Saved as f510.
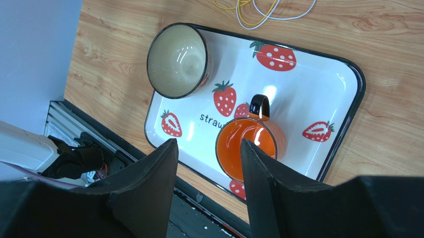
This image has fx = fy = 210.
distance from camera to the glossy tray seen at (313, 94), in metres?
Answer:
0.320
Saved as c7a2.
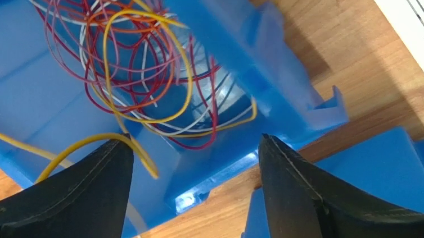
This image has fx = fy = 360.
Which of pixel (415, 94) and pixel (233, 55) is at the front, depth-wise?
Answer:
pixel (233, 55)
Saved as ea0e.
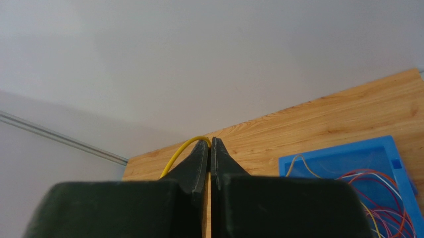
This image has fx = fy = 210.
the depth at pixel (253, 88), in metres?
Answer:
0.485
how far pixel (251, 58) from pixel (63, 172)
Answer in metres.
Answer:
0.952
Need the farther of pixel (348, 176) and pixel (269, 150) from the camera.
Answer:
pixel (269, 150)
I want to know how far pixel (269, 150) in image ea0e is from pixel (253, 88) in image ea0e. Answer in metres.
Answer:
0.154
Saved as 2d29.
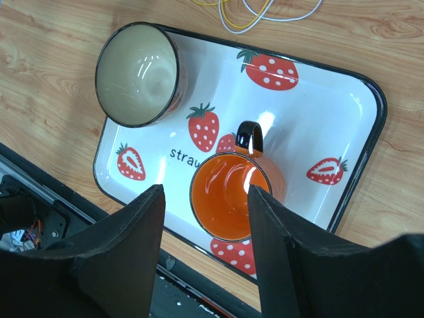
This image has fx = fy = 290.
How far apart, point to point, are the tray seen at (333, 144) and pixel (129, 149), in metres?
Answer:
0.288
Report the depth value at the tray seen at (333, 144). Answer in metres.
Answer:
0.318
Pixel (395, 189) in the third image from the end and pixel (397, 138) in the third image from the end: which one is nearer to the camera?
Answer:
pixel (395, 189) in the third image from the end
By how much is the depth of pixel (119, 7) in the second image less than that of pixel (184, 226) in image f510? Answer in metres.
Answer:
0.198
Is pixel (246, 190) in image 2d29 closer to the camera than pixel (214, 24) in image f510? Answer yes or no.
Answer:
yes
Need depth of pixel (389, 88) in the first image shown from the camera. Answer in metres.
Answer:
0.279
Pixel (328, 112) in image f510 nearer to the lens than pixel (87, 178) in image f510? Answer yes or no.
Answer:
yes
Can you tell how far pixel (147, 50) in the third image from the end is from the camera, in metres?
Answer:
0.262
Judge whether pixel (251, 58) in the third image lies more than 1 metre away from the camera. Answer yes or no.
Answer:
no
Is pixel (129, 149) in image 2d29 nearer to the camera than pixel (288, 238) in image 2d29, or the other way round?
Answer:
pixel (288, 238) in image 2d29
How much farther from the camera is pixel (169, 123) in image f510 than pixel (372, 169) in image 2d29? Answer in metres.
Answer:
0.150
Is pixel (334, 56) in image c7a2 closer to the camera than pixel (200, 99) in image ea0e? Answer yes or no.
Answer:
yes
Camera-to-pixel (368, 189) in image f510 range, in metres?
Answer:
0.033
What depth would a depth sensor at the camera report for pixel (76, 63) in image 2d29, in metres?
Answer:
0.484
